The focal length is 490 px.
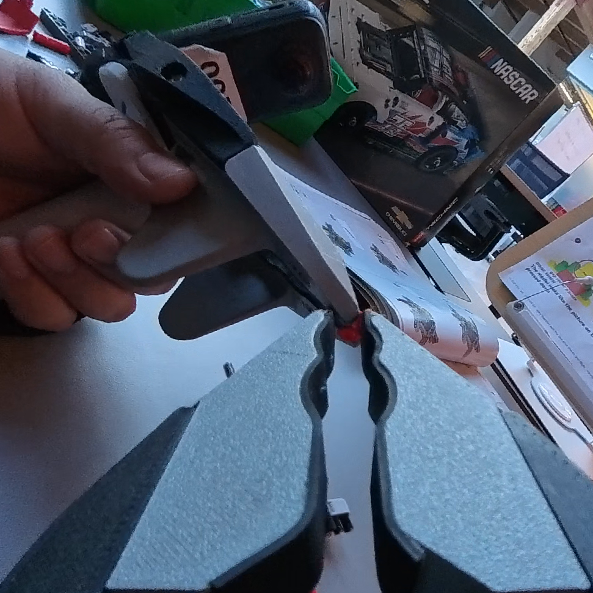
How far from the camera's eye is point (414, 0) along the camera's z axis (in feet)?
2.293

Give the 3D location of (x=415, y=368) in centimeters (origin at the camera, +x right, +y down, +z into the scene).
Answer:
(2.7, 1.7, 10.5)

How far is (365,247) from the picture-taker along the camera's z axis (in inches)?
22.62

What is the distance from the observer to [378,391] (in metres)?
0.106

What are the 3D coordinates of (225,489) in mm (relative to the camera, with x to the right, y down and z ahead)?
(-11, 31, 76)

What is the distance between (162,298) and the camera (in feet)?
0.951

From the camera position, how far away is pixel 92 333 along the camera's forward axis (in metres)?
0.240

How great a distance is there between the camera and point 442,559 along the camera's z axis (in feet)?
0.201

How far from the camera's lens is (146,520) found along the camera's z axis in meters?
0.072

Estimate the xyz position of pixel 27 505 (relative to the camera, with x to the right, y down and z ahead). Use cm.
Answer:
(-8.8, 7.2, 16.6)

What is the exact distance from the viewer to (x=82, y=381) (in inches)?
8.55

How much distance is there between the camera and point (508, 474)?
74 millimetres
